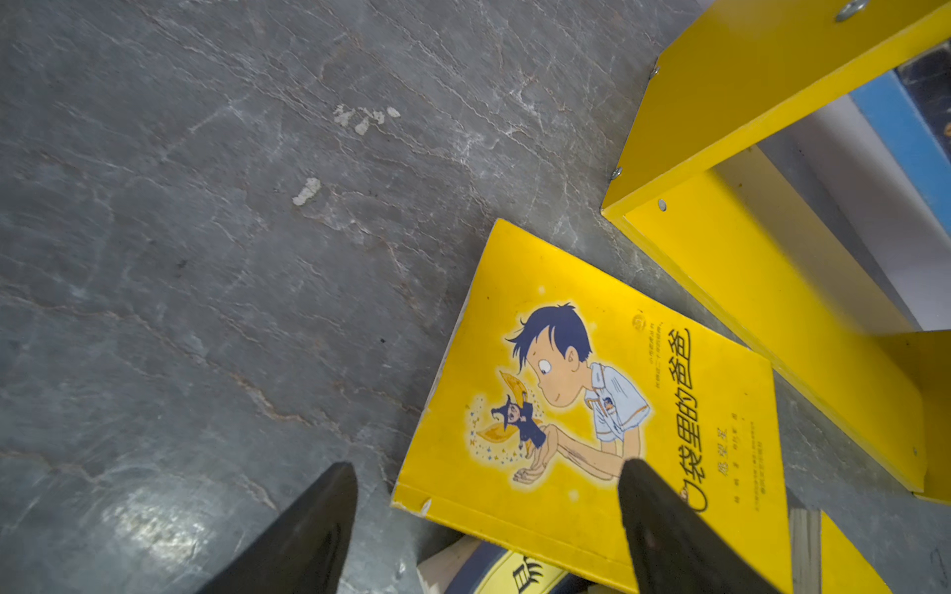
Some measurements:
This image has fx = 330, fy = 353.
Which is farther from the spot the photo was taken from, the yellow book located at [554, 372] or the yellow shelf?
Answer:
Looks like the yellow shelf.
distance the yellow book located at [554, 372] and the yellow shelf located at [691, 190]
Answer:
About 21.5 centimetres apart.
